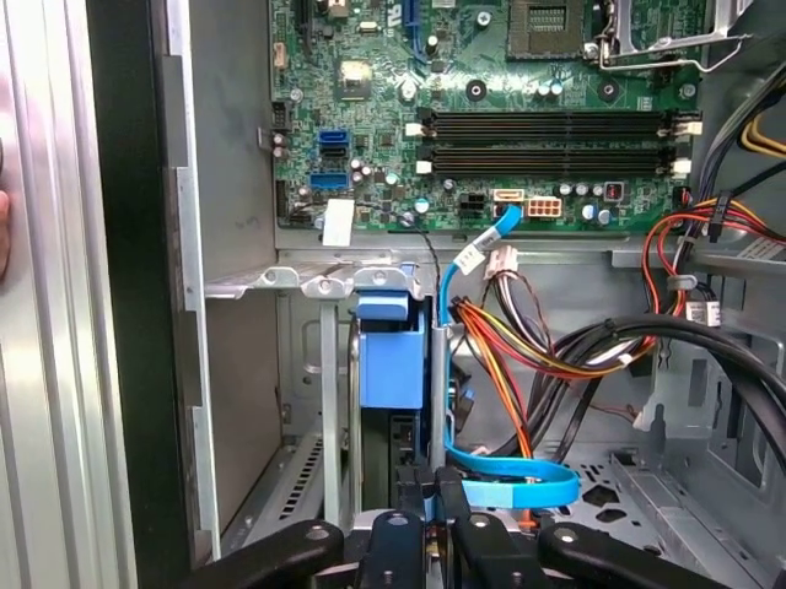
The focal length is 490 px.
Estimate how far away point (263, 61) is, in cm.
27.8
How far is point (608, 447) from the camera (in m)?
0.323
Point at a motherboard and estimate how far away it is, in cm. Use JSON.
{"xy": [437, 113], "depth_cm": 27.5}
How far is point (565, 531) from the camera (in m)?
0.106
